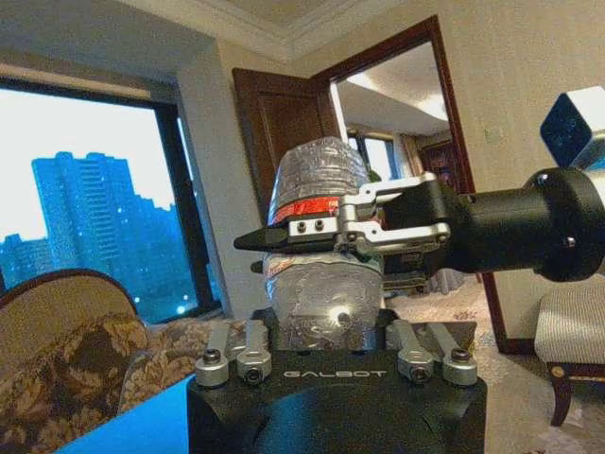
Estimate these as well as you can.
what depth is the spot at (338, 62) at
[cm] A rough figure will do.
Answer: 249 centimetres
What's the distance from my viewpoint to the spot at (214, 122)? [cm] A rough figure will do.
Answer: 219 centimetres
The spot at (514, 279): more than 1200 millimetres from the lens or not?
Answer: yes
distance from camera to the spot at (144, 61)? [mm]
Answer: 2259 millimetres
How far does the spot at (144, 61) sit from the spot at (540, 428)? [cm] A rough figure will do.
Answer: 278 centimetres
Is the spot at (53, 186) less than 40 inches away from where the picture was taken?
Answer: no
